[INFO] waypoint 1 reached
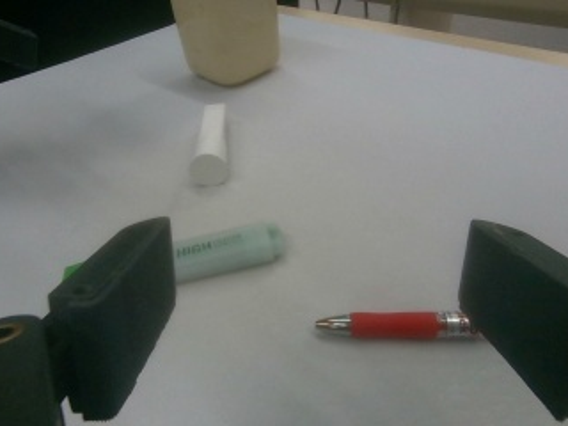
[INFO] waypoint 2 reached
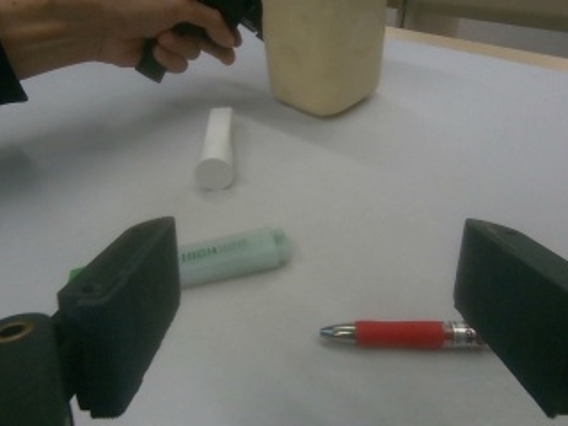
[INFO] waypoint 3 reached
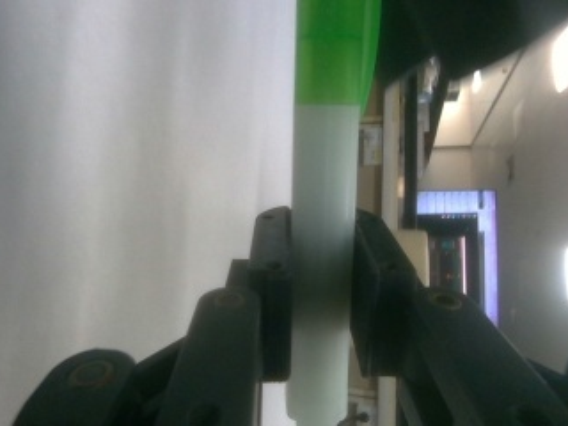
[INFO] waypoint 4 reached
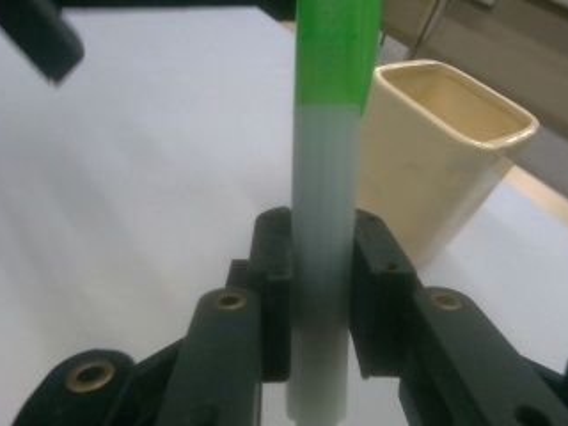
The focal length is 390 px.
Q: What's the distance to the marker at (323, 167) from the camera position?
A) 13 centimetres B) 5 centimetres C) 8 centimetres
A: C
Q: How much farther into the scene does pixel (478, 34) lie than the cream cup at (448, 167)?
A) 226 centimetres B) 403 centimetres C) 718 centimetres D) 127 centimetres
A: D
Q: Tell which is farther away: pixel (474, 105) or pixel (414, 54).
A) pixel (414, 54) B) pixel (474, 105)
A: A
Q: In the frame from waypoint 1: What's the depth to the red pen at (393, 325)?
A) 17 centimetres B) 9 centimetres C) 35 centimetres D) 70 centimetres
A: A
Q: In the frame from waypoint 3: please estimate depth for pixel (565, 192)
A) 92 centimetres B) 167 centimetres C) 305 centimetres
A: C
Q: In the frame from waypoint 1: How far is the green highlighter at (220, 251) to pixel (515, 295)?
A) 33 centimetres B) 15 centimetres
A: B
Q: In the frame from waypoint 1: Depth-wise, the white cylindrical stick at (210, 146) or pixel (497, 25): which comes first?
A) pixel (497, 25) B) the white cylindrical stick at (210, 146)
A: B
